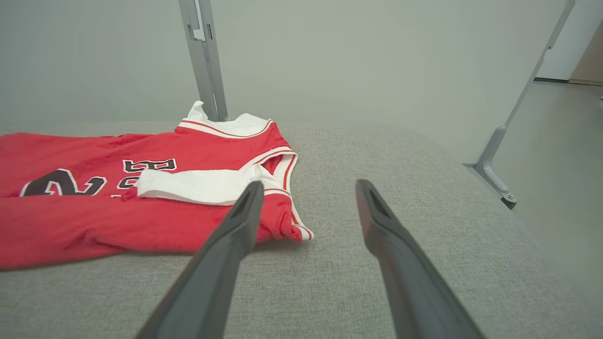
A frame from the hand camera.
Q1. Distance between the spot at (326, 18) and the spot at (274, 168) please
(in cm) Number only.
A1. 51.8

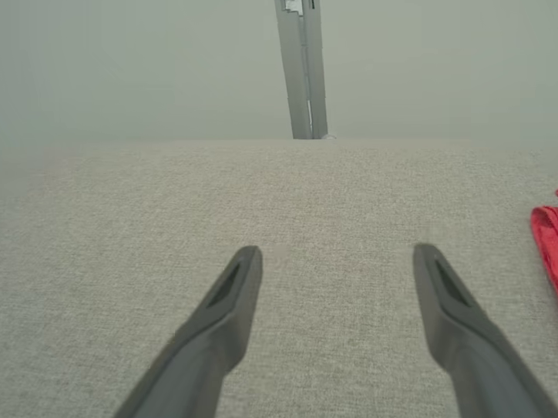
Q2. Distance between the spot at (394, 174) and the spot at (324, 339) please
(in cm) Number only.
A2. 19.3

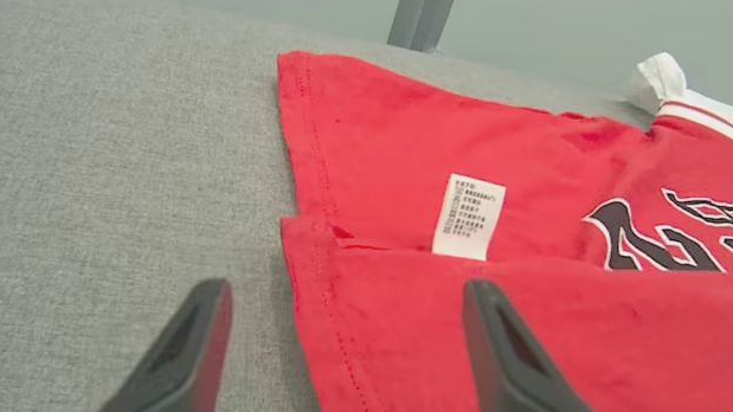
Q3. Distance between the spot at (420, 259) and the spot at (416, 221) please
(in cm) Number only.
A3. 4.3

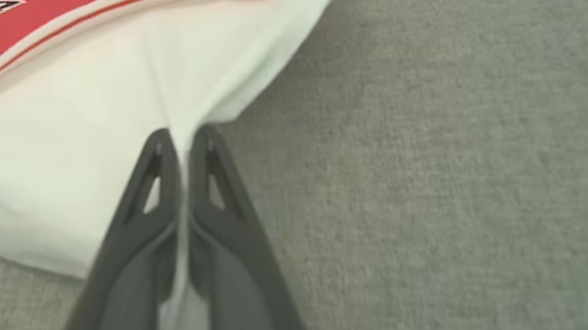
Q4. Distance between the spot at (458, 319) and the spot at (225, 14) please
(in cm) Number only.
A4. 9.4

